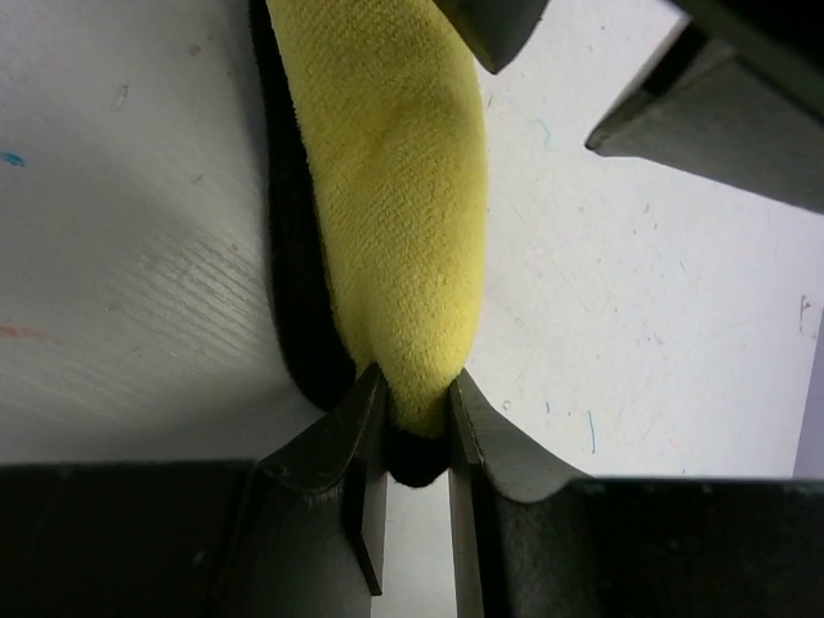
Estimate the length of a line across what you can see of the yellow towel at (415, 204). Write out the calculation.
Real span ≈ 4.5 cm
Opposite edges: (320, 225), (486, 190)
Span in the image = sqrt((486 - 320)^2 + (225 - 190)^2) = 170 px
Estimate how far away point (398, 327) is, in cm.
12.3
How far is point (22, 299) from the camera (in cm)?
10.6
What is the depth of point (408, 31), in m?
0.117
